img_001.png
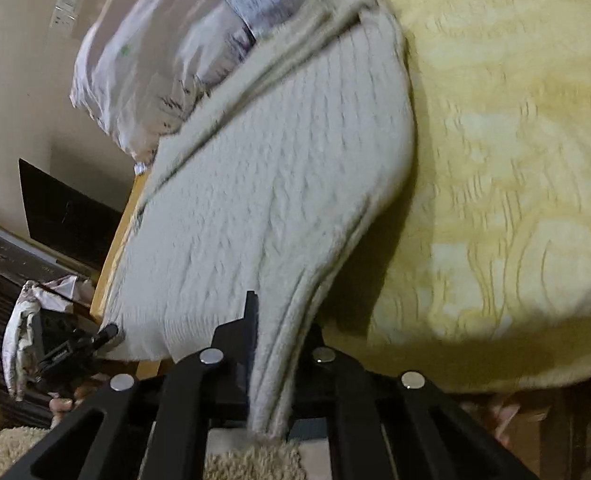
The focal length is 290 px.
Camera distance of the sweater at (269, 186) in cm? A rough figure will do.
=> 18 centimeters
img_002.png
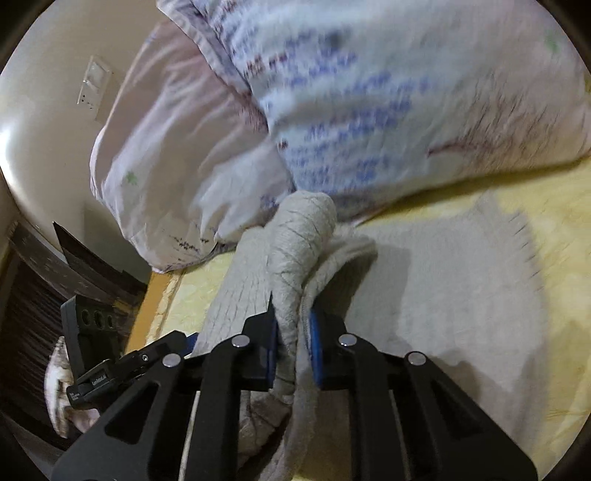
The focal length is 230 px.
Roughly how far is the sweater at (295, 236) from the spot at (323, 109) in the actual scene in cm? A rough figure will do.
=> 11 centimeters
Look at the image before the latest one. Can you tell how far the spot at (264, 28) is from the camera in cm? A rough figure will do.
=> 37 centimeters
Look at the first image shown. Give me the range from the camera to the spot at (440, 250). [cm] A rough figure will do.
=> 10 centimeters
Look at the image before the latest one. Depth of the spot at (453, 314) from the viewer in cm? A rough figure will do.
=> 9 centimeters
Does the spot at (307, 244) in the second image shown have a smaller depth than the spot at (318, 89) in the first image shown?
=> yes
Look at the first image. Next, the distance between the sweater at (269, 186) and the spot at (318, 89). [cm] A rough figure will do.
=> 9 centimeters
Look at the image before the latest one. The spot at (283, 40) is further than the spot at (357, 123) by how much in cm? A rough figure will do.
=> 13 centimeters
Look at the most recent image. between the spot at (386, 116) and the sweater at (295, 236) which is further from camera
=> the spot at (386, 116)
